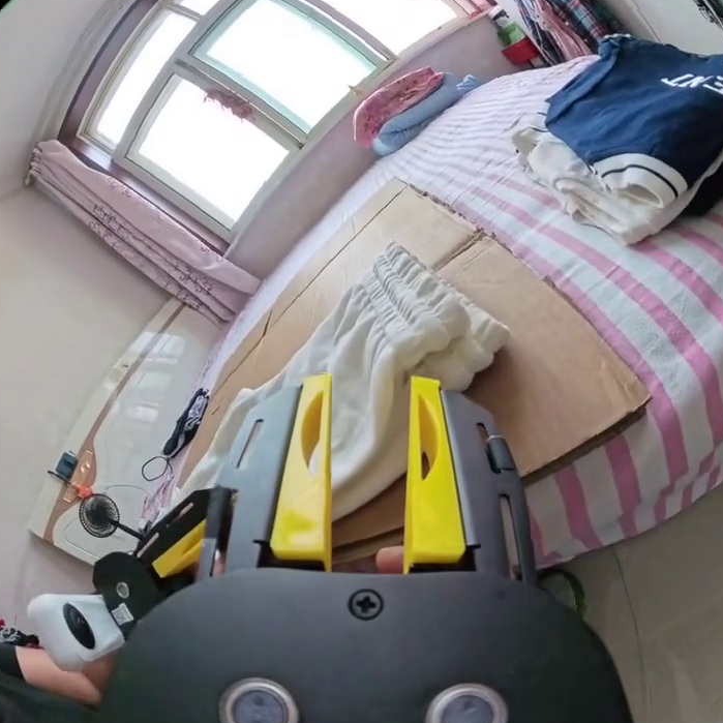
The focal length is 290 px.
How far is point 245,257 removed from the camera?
3.578m

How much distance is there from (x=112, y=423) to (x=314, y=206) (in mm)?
3210

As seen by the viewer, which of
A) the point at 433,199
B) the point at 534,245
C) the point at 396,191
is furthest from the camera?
the point at 396,191

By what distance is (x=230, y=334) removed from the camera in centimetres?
305.4

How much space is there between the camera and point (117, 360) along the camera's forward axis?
2458mm

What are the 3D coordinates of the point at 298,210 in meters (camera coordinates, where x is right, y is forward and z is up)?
(-0.765, 3.280, 1.850)

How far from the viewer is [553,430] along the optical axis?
0.870 ft

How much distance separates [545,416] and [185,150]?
471.9cm

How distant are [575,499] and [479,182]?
2.821 feet

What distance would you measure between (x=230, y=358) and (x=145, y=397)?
1.264 m

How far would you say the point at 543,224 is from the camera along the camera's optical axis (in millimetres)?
459

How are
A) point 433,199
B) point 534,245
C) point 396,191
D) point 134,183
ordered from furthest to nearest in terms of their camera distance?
1. point 134,183
2. point 396,191
3. point 433,199
4. point 534,245

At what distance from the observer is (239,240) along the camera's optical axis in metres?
3.454

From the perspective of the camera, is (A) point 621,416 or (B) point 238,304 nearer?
(A) point 621,416

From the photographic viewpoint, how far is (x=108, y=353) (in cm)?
241.4

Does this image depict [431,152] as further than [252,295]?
No

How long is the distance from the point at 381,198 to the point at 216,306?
3057 millimetres

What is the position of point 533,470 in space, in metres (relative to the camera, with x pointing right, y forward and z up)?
(0.178, 0.259, -0.110)

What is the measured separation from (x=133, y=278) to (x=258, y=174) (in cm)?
215.4

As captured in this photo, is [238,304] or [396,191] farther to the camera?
[238,304]

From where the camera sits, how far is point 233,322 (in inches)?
135.38

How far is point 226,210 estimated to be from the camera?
142.36 inches

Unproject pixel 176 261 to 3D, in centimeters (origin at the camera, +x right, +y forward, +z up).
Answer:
(-240.3, 325.6, 133.8)
